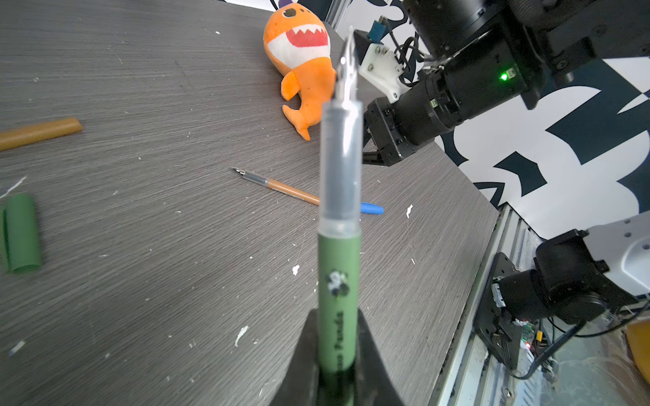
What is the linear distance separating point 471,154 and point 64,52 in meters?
0.776

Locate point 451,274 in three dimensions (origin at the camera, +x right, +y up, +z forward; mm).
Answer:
(190, -122, 365)

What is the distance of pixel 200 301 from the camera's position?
0.200 metres

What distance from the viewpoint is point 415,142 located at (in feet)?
0.827

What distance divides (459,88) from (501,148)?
1.594 ft

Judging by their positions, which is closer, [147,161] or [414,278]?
[147,161]

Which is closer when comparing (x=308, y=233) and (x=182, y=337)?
(x=182, y=337)

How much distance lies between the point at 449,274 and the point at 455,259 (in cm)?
3.6

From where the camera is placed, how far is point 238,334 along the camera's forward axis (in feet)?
0.654

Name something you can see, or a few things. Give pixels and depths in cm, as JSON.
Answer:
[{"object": "raised pen", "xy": [339, 274], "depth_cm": 5.8}]

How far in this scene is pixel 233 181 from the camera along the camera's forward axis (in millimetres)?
274

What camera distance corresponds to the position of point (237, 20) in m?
0.470

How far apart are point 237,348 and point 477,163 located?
66.7 centimetres

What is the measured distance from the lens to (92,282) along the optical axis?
0.175m

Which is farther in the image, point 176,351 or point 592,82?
point 592,82

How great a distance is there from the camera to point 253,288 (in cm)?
22.4

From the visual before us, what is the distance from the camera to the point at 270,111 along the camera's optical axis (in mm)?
369

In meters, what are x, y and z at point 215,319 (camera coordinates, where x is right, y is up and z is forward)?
(-0.103, -0.103, 0.198)
